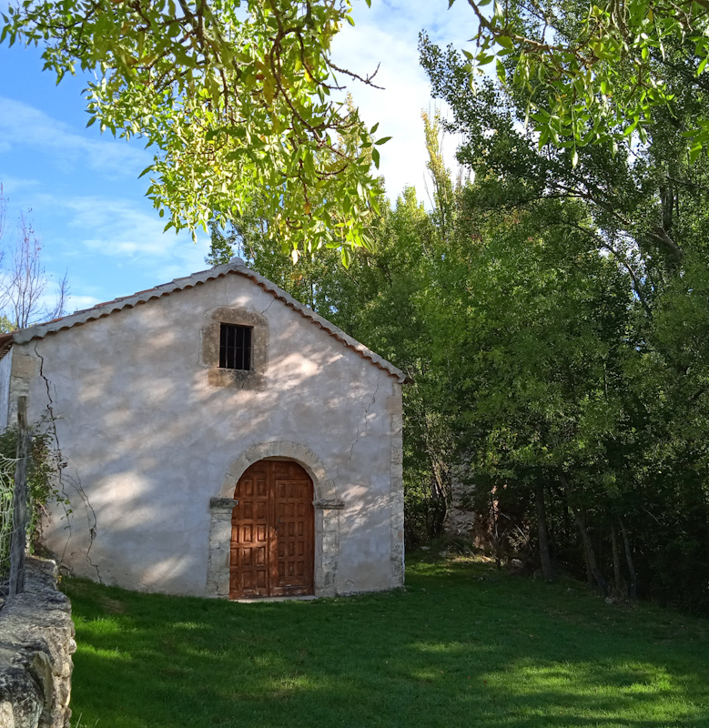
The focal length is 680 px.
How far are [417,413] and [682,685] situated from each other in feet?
36.3

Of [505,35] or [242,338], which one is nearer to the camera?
[505,35]

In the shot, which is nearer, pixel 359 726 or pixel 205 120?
pixel 359 726

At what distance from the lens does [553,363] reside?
43.5 ft

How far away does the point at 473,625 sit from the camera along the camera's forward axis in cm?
1055

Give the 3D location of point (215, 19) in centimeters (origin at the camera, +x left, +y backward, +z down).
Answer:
(95, -464, -235)

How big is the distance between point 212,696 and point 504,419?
9201mm

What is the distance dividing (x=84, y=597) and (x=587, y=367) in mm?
9659

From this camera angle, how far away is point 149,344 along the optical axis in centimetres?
1150

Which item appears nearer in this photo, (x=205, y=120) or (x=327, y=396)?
(x=205, y=120)

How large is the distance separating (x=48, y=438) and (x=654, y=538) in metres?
10.9

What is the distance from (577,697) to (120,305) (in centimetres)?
864

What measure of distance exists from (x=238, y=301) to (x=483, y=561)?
32.4 feet

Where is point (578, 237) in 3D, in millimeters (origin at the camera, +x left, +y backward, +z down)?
(-5358, -16281, -3038)

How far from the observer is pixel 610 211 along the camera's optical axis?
15320 mm

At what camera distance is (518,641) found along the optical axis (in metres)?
9.71

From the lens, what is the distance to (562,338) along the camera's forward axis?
1273 cm

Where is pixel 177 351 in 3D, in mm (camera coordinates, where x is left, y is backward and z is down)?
(3055, -11711, -212)

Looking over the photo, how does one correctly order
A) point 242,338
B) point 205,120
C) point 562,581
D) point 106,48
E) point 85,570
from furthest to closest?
point 562,581 > point 242,338 > point 85,570 > point 205,120 > point 106,48

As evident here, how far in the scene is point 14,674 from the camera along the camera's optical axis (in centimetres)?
317

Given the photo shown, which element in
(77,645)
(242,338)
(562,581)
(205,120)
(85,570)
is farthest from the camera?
(562,581)

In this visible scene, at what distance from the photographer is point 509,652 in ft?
29.6

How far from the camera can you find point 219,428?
11883 mm
